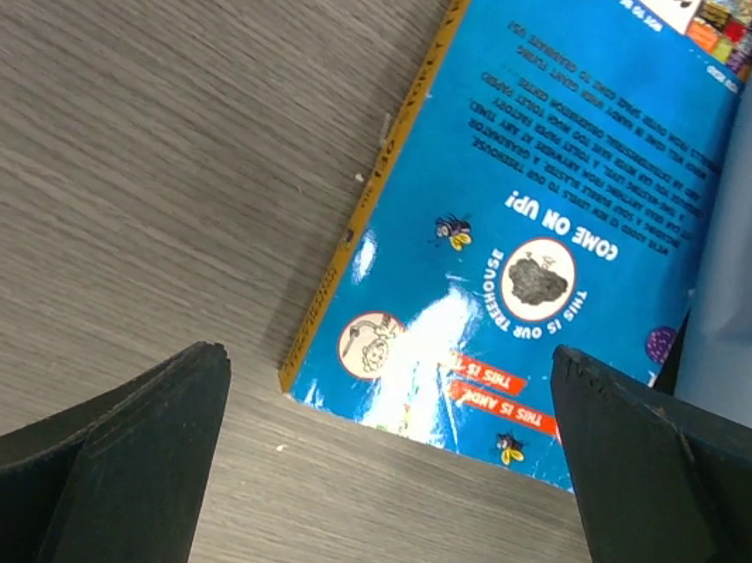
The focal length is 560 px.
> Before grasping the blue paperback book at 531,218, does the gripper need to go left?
No
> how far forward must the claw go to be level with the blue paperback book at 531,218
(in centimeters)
5.4 cm
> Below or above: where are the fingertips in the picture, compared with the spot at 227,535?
Above
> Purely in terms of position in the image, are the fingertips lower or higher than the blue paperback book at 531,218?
Lower
